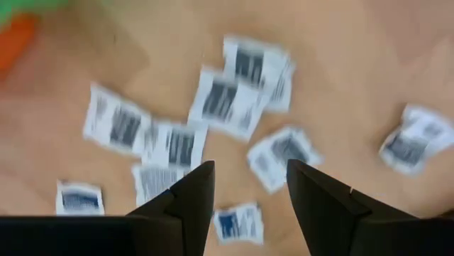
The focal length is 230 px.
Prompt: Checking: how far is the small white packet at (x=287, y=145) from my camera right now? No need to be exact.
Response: 0.20 m

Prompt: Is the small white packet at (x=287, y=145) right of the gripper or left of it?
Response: right

